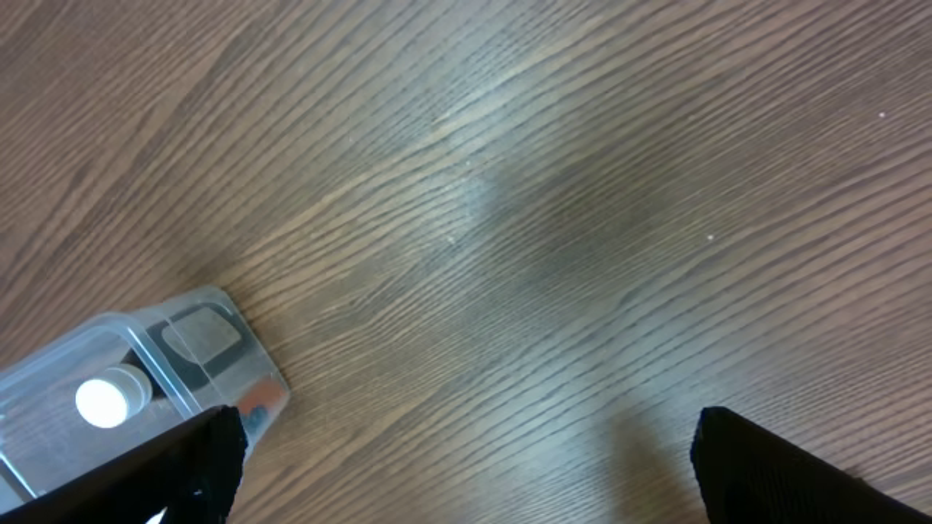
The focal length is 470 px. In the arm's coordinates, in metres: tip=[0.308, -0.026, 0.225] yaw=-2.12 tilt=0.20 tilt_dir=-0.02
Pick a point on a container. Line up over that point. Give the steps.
Container: at (150, 364)
Going straight down, the gripper lands at: (499, 223)
Gap right in the image ≈ -0.192 m
Gap up in the image ≈ -0.067 m
Image right, in the arm's axes = (cos(yaw), sin(yaw)) = (cos(-2.12), sin(-2.12)) = (-0.522, -0.853)
Image up, in the arm's axes = (-sin(yaw), cos(yaw)) = (0.853, -0.522)
Move = gap right * image right + gap up * image up = -0.192 * (-0.522, -0.853) + (-0.067) * (0.853, -0.522) = (0.043, 0.199) m
New position = tip + move = (0.308, -0.026) + (0.043, 0.199) = (0.351, 0.173) m
Length of the move = sqrt(0.043^2 + 0.199^2) = 0.204 m
Already lined up (within 0.02 m)? 0.204 >= 0.02, so no
